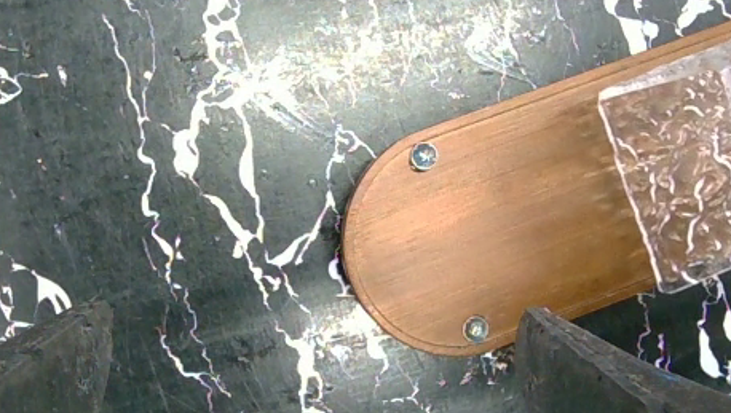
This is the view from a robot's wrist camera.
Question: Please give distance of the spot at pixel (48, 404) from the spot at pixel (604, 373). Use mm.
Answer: A straight line from the spot at pixel (48, 404) to the spot at pixel (604, 373) would be 92 mm long.

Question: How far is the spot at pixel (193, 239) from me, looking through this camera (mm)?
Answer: The spot at pixel (193, 239) lies at roughly 308 mm from the camera.

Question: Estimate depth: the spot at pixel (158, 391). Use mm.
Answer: The distance from the camera to the spot at pixel (158, 391) is 307 mm.

